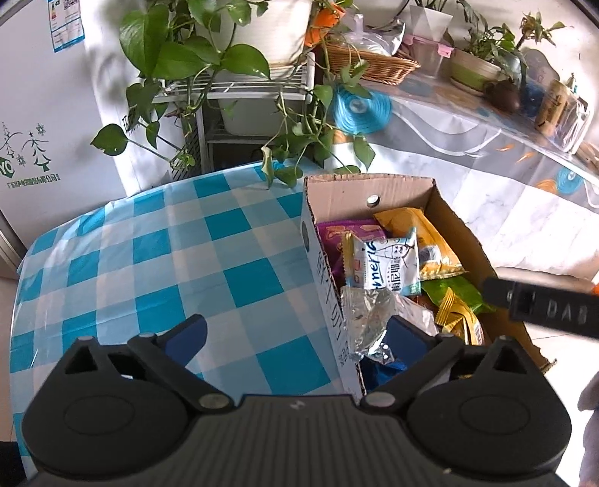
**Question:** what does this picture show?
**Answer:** it shows a gripper in front of an open cardboard box of packaged snacks on a checked tablecloth, with potted plants in the background.

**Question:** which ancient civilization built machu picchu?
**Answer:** machu picchu was built by the inca in the 15th century.

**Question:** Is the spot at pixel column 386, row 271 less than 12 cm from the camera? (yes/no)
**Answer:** no

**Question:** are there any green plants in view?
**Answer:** yes, there are

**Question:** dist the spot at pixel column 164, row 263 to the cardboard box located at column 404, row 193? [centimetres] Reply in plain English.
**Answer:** roughly 32.7 cm

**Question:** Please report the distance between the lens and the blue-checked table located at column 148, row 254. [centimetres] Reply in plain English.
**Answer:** 33.7 cm from the camera.

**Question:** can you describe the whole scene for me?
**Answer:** a black gripper is reaching over a table covered with a blue and white checked cloth. an open cardboard box full of colorful packets sits on the table. behind it there are leafy green plants, a wicker basket and a counter with various items on it.

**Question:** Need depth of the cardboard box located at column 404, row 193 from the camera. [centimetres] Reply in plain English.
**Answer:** 36.0 cm or so.

